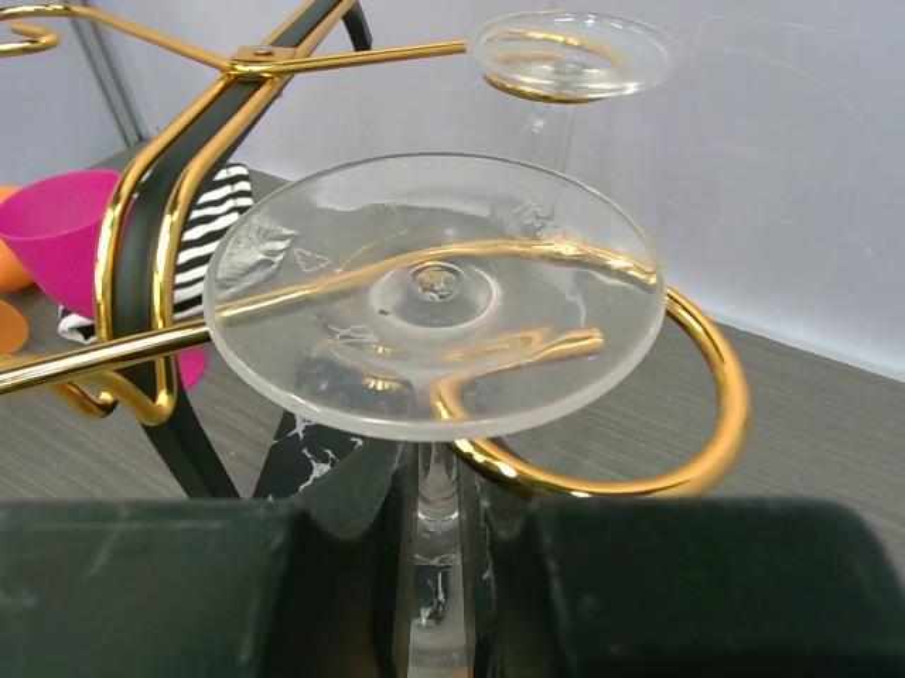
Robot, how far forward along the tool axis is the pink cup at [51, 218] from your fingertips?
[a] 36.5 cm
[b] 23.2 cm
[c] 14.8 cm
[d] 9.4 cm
b
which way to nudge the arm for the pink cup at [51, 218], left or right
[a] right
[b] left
b
